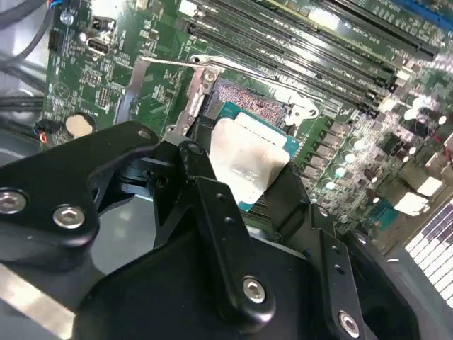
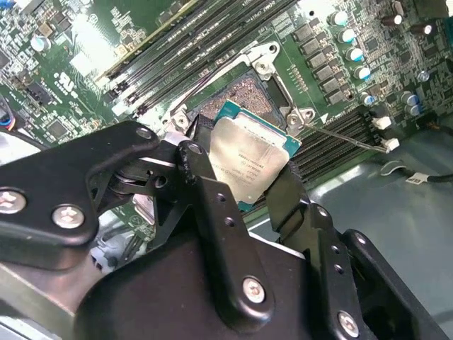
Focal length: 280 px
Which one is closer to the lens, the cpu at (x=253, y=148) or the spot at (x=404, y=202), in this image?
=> cpu at (x=253, y=148)
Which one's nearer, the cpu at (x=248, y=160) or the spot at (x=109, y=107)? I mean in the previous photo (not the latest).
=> cpu at (x=248, y=160)
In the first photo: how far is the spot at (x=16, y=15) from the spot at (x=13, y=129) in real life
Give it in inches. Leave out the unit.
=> 5.0
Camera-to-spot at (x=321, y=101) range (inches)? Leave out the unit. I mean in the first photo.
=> 8.3
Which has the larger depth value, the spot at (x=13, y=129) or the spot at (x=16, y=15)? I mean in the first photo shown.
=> spot at (x=13, y=129)
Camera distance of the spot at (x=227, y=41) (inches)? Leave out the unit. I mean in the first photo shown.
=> 7.4
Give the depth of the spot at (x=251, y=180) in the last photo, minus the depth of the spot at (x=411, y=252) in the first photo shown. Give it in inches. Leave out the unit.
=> -2.9
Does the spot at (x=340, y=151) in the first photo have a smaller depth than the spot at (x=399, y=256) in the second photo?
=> No
